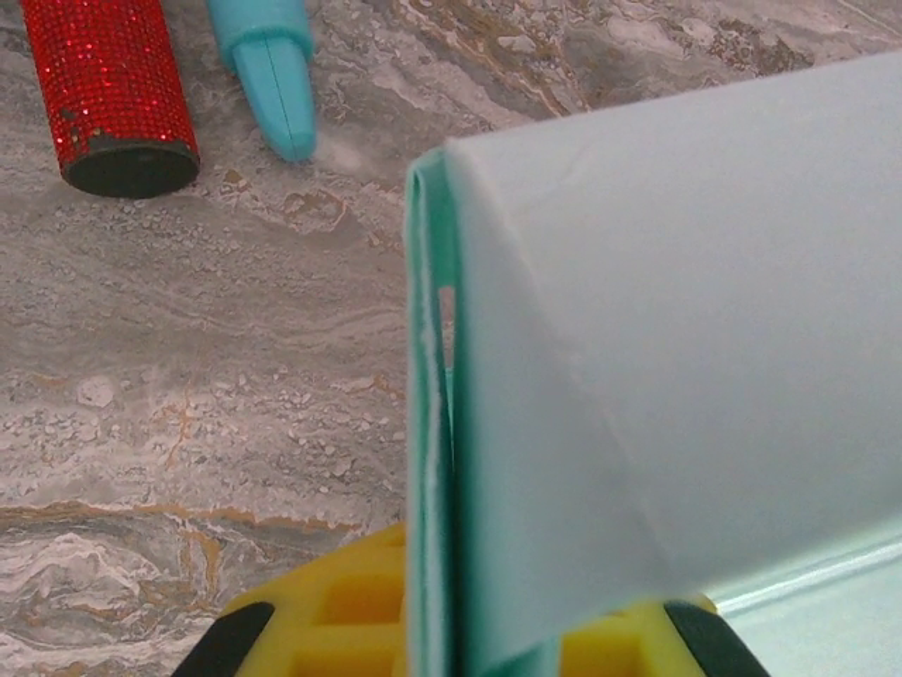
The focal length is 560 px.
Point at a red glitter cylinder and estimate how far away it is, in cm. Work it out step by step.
Pixel: (107, 71)
Edge pixels: (47, 108), (178, 77)
Apparent size = sqrt((178 - 47)^2 + (108 - 77)^2) = 135 px
Physical size ≈ 3.8 cm
Distance from the camera = focal length * physical size / apparent size = 560 * 3.8 / 135 = 15.8 cm
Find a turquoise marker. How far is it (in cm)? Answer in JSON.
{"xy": [264, 38], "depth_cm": 18.0}
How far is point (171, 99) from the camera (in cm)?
16.8
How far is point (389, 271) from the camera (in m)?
0.21
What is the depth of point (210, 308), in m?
0.19
